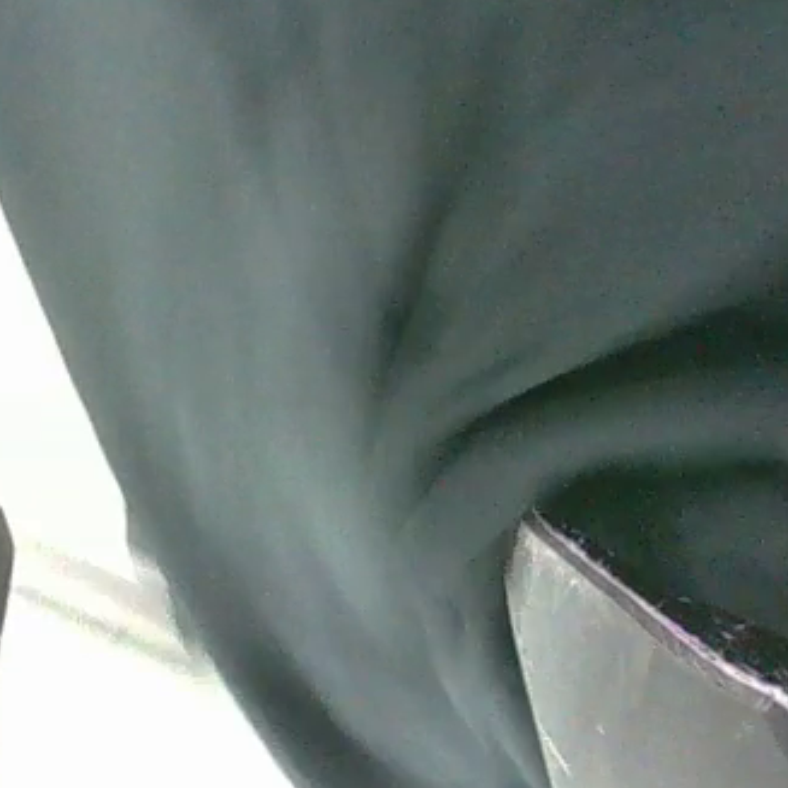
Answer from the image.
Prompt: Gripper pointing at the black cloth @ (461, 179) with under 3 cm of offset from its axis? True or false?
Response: False

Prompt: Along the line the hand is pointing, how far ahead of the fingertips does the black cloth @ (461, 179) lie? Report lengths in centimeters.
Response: About 3.5 cm, forward only.

